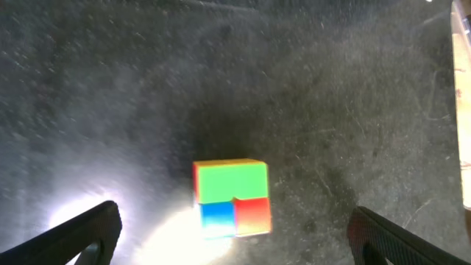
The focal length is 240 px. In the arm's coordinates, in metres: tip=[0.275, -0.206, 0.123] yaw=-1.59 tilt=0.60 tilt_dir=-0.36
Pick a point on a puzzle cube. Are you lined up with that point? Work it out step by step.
Puzzle cube: pixel (231, 180)
Going straight down, the gripper lands at: (213, 184)
Offset right in the picture ≈ 0.013 m
Offset up in the picture ≈ 0.002 m
Picture right, in the arm's axes = (cos(yaw), sin(yaw)) = (cos(-1.59), sin(-1.59)) = (-0.019, -1.000)
Picture up, in the arm's axes = (-sin(yaw), cos(yaw)) = (1.000, -0.019)
Move = offset right × picture right + offset up × picture up = 0.013 × (-0.019, -1.000) + 0.002 × (1.000, -0.019) = (0.002, -0.013) m
New position = tip + move = (0.275, -0.206) + (0.002, -0.013) = (0.277, -0.219) m
Distance to move = √(0.002² + (-0.013)²) = 0.013 m
Lined up (within 0.02 m)? 0.013 < 0.02, so yes
